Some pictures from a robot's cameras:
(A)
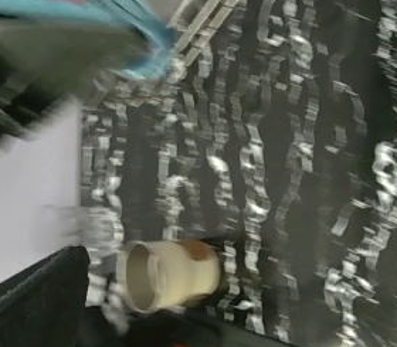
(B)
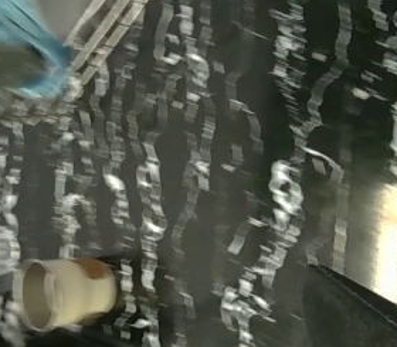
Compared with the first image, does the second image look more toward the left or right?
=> Right.
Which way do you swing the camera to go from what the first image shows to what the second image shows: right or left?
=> Right.
